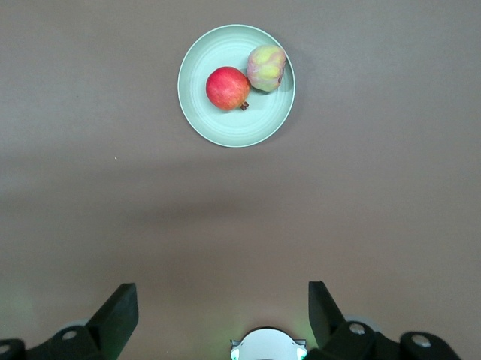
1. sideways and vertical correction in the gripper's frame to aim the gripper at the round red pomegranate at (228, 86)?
left: 0.4in, up: 7.3in
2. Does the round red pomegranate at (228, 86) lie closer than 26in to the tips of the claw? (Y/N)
Y
